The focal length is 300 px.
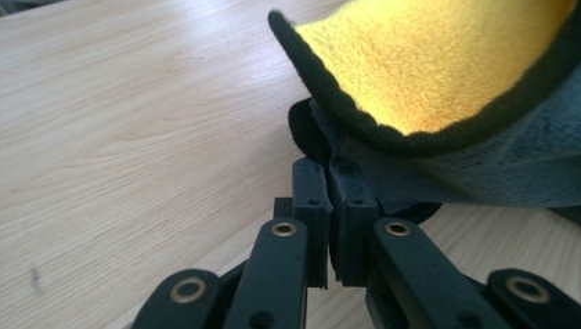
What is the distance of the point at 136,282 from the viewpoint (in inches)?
5.53

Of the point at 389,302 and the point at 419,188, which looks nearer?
the point at 389,302

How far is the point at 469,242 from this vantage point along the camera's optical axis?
15.2cm

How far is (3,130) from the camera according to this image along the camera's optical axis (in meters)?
0.201

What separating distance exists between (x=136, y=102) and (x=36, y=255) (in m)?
0.114

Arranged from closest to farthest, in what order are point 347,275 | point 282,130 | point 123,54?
point 347,275 → point 282,130 → point 123,54

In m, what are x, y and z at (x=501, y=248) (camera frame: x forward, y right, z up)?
(0.150, 0.107, -0.042)

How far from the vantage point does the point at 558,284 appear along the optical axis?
140 millimetres

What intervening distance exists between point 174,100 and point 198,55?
0.056 meters

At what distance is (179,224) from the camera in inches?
6.25

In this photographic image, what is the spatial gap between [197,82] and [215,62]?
27 millimetres

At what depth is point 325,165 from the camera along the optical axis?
10.6 cm

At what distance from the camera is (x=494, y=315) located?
47 millimetres

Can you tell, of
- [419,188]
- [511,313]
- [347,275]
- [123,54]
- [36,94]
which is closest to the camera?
[511,313]

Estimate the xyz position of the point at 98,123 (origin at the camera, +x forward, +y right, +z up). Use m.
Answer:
(0.205, -0.132, 0.028)

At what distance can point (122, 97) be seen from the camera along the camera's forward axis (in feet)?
0.727

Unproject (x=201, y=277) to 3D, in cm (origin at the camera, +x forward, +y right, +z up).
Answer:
(6.1, -1.8, -2.3)

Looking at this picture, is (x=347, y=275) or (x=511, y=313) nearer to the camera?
(x=511, y=313)

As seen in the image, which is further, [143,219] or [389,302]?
[143,219]

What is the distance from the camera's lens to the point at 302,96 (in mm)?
222

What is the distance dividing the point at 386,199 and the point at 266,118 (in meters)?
0.107

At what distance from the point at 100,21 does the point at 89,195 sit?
0.210 metres

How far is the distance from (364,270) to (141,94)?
0.690 ft
